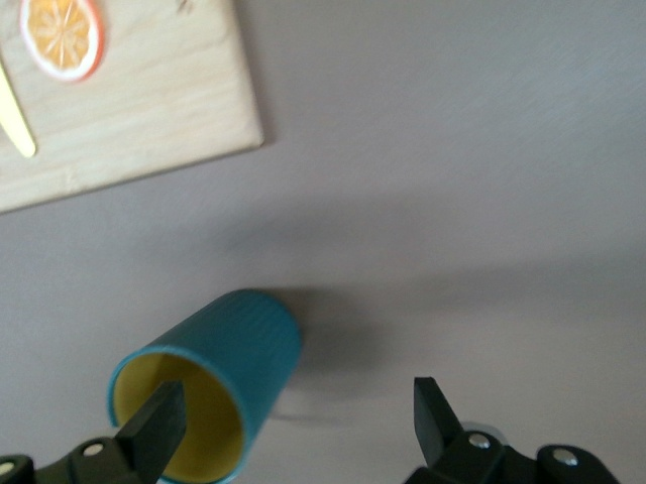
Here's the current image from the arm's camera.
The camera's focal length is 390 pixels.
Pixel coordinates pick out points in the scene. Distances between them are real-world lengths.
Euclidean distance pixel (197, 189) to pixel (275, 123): 72 mm
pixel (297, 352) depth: 265 mm
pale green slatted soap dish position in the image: no pale green slatted soap dish visible
